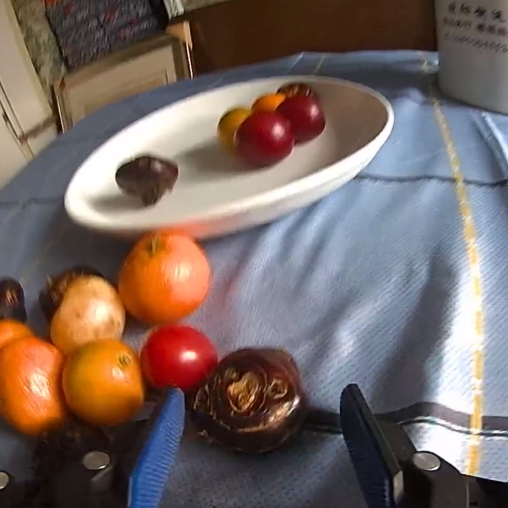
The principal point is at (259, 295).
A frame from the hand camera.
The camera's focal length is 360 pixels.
The camera defines the axes x right, y down, z forward. What's the position of the dark chestnut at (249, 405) relative to it in millimeters?

[-5, 35, 116]

pos of the white thermos jug relative to cam, x right, y down, z forward, in millimeters

[221, -245, 213]

